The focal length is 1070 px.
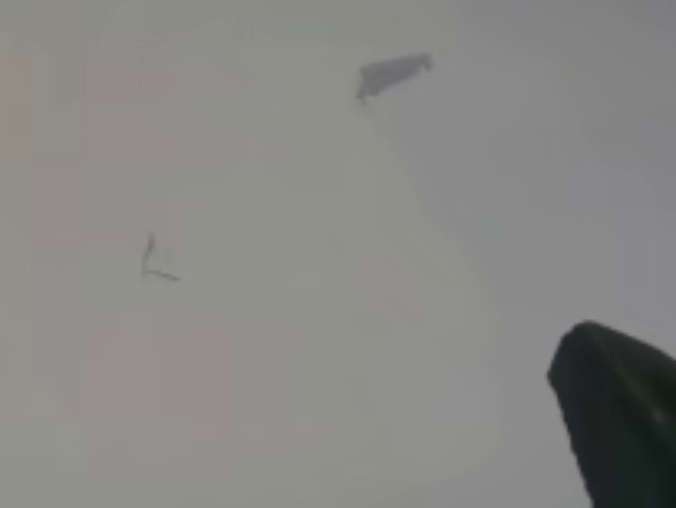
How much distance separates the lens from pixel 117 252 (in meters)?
0.37

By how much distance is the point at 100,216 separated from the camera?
37.4cm

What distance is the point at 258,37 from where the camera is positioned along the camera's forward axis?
0.40m

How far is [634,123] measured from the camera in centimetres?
41.3

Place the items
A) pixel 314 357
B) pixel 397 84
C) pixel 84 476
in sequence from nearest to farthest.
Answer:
pixel 84 476, pixel 314 357, pixel 397 84

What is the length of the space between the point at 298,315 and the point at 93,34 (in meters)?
0.12

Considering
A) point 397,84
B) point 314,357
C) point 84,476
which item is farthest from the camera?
point 397,84

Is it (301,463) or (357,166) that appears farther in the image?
(357,166)

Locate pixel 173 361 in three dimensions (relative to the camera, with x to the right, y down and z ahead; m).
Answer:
(-0.056, 0.036, 0.367)

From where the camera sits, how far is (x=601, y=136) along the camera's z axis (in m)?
0.41

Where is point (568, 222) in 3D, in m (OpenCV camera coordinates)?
(0.076, -0.009, 0.402)

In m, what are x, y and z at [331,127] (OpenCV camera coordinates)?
(-0.004, -0.044, 0.395)

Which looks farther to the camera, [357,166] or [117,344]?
[357,166]

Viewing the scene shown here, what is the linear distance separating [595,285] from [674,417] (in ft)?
0.98

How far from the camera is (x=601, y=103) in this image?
0.41 metres

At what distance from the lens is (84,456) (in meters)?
0.35

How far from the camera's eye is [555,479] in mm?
381

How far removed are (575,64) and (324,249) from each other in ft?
0.36

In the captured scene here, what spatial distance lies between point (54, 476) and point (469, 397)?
14.4 centimetres

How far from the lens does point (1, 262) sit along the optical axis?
364 mm

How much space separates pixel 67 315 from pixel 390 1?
0.524 ft

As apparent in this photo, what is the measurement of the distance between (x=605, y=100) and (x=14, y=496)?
247mm

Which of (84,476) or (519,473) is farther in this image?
(519,473)
